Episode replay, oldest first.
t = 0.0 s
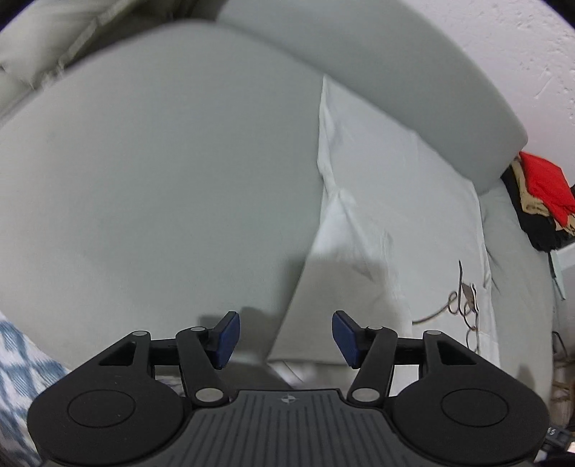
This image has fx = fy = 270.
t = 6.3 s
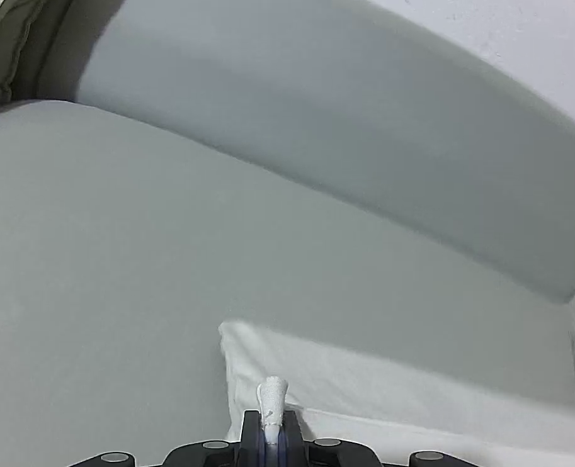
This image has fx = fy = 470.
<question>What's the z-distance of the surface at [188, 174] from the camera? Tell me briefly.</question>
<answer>Close to 51.0 cm.</answer>
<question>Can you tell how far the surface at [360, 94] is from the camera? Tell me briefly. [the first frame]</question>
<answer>Maybe 47.3 cm.</answer>
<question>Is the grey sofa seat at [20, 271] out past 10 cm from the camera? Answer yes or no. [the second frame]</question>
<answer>Yes.</answer>
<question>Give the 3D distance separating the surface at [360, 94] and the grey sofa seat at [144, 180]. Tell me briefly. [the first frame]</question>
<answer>Estimated: 46.3 cm.</answer>
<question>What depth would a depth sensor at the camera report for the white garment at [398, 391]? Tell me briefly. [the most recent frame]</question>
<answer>Depth: 34.0 cm.</answer>
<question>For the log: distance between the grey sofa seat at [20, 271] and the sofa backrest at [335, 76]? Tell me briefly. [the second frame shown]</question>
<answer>Close to 45.5 cm.</answer>
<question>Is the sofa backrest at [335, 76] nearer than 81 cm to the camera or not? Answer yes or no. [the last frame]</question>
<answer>Yes.</answer>
